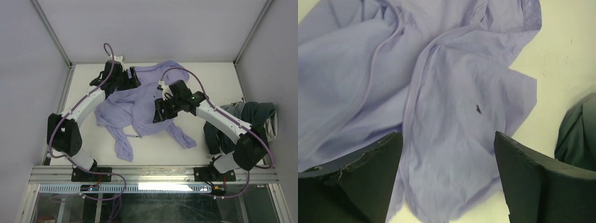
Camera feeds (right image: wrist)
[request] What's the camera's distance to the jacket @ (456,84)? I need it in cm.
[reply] The jacket @ (456,84) sits about 28.7 cm away.
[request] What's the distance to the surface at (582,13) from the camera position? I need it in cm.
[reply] The camera is 52.1 cm from the surface at (582,13).
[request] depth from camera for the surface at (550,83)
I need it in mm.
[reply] It's about 469 mm away.
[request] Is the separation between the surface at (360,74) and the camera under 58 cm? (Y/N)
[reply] Y
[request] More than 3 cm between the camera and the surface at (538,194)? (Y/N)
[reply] Y
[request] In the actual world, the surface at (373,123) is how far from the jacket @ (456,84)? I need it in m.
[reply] Approximately 0.136 m.
